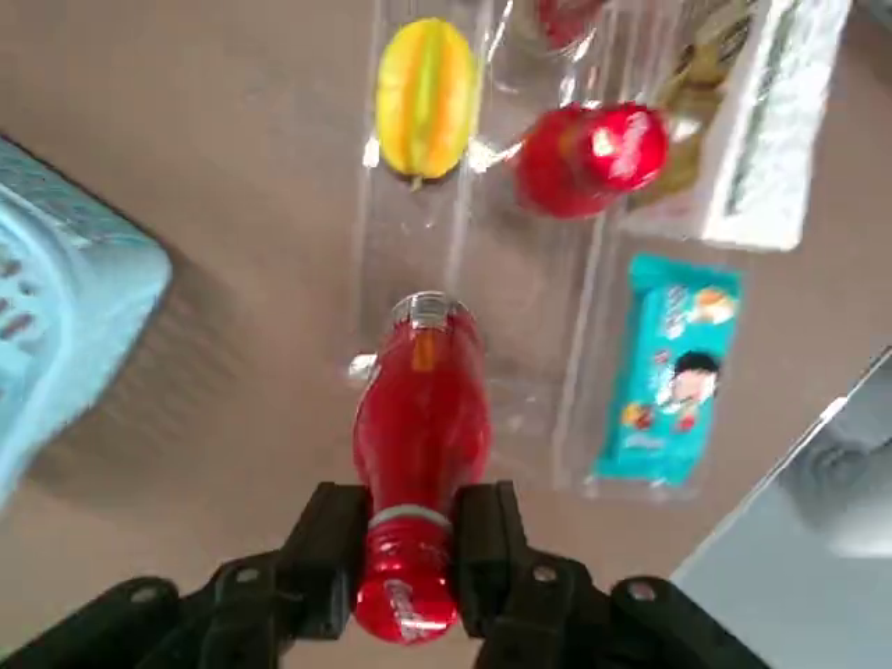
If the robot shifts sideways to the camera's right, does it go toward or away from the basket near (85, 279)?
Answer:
away from
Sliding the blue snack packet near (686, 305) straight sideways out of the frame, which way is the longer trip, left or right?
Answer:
left
